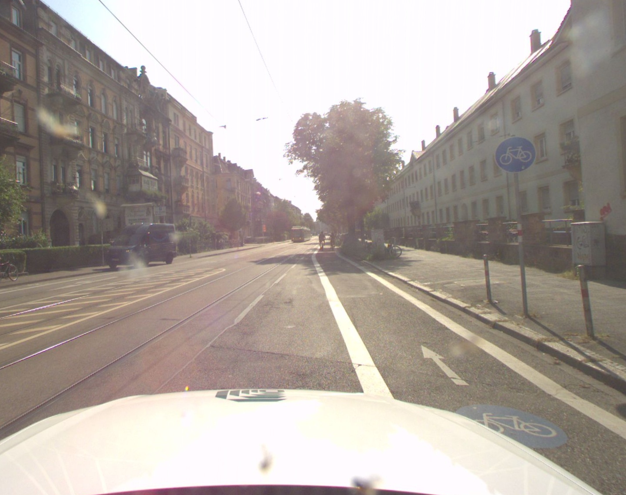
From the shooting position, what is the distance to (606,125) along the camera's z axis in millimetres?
10461

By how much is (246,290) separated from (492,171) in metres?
27.8

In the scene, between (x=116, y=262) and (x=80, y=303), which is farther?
(x=116, y=262)

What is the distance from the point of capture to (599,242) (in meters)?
10.7

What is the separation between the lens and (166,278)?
16050 millimetres

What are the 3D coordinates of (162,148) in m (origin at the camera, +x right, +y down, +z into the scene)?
(-18.95, -12.13, 49.58)

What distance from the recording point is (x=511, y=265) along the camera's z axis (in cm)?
1477

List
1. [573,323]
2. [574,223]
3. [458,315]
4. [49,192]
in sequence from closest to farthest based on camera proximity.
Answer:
[573,323] → [458,315] → [574,223] → [49,192]

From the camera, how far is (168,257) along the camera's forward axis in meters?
26.7

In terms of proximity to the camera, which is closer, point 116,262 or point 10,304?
point 10,304

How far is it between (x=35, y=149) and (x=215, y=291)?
78.1 ft

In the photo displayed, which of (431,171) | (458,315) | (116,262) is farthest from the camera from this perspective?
(431,171)

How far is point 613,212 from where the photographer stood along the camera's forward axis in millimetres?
10518

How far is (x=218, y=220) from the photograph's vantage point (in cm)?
7563

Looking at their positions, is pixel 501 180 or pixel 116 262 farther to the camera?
pixel 501 180

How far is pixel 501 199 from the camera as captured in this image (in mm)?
33172

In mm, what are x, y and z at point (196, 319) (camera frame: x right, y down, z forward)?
(-2201, 1310, 7567)

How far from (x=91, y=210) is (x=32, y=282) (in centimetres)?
1908

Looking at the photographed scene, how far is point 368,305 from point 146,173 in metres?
37.4

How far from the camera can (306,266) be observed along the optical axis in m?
19.4

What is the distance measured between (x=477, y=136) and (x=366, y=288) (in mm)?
29570

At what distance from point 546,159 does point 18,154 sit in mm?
32401

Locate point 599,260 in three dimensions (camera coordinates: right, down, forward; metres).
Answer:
(6.27, 0.25, 10.72)
